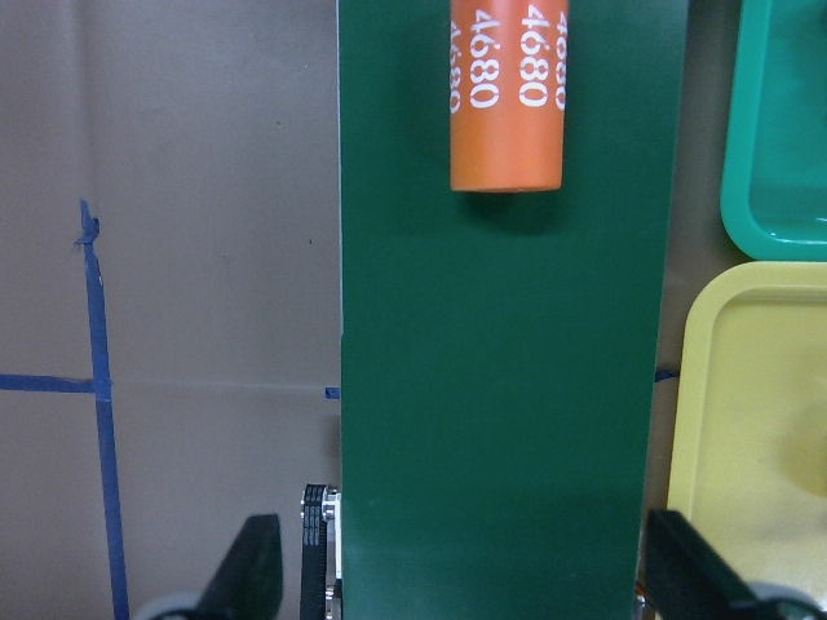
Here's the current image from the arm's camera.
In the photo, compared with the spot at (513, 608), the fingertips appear higher.
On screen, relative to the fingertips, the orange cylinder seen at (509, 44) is higher.
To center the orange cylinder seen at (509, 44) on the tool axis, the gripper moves 0.9 inches right and 5.9 inches up.
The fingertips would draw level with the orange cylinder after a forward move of 2.8 inches.
